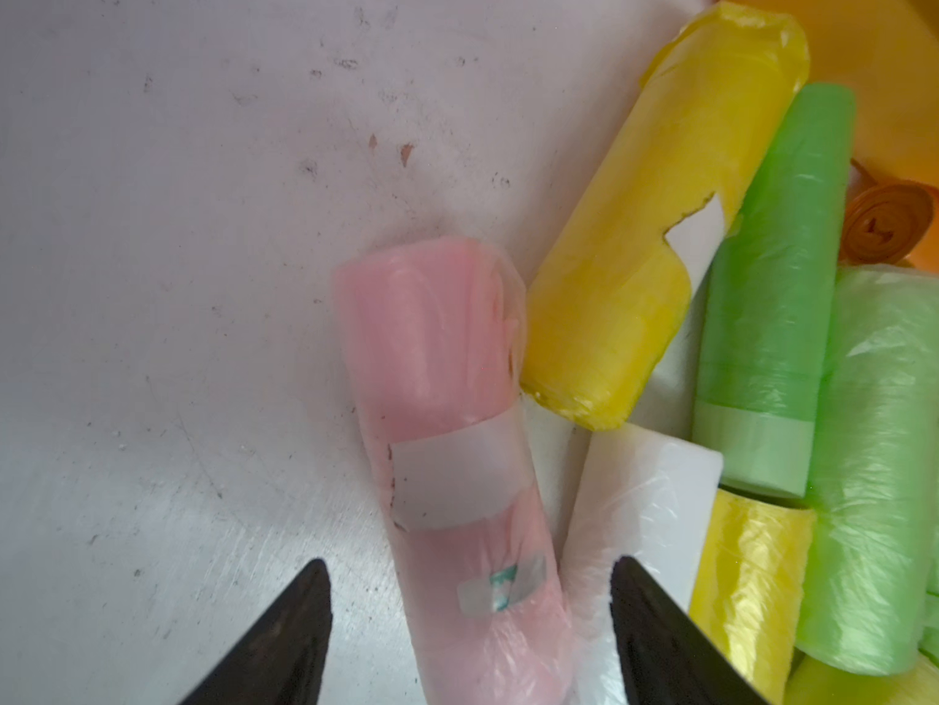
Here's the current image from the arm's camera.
To reach the orange roll located at (x=908, y=226), does the white roll located at (x=650, y=476) need to go left or right, judging by the image? right
camera frame: the location of the white label located at (x=461, y=474) relative to the orange roll located at (x=908, y=226), as left/right, up/down, forward/back distances? 18.9 cm to the left, 8.1 cm down, 6.5 cm back
For the white roll located at (x=650, y=476) to reach the yellow roll located at (x=625, y=264), which vertical direction in the image does it need to move? up
Which way do you shift the gripper sideways to widen the gap between it and the yellow roll located at (x=625, y=264)? left
